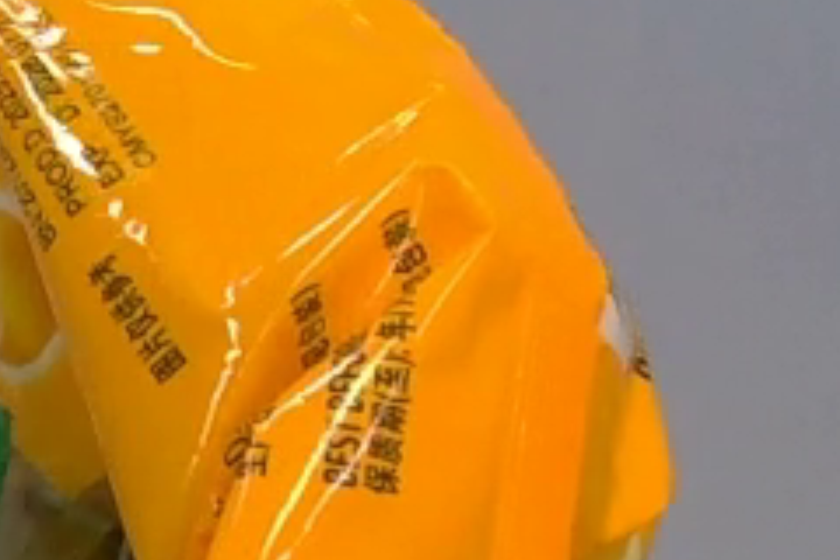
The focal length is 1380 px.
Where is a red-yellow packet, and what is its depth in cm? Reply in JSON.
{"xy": [274, 288], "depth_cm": 12.1}
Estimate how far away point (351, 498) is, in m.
0.113
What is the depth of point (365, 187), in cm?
12.8
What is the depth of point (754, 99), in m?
0.570
